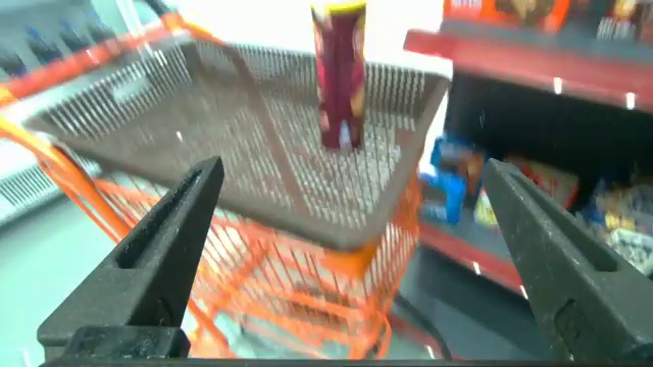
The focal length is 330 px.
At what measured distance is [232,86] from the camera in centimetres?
64.8

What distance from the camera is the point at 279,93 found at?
0.622 m

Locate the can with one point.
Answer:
[340,70]

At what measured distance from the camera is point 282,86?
2.113 feet

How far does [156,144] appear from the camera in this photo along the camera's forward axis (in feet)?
1.856

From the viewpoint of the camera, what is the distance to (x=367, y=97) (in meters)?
0.563

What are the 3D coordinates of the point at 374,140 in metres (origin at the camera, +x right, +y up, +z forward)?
(0.076, 0.075, 0.520)

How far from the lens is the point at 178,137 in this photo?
57.4 cm

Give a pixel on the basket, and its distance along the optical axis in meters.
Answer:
(184, 121), 0.599 meters

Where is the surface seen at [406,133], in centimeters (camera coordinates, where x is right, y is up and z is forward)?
(12.6, 8.6, 52.0)

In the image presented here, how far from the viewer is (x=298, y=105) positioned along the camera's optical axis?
597 millimetres

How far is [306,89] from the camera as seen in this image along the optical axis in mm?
628
